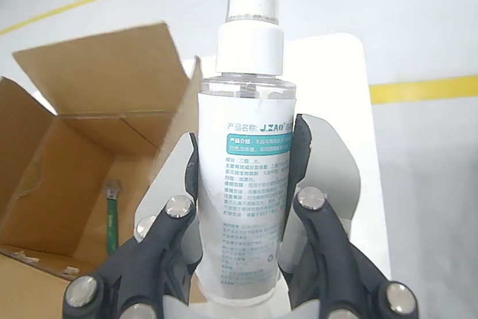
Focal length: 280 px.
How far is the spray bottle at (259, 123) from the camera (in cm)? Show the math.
Real size ~ 3.7 cm
Edge pixels: (199, 123), (292, 124)
Apparent size = sqrt((292 - 199)**2 + (124 - 123)**2) = 93 px
Distance from the camera = focal length * real size / apparent size = 280 * 3.7 / 93 = 11.1 cm
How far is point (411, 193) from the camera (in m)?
0.921
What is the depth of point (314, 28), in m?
1.450
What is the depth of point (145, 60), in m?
0.339
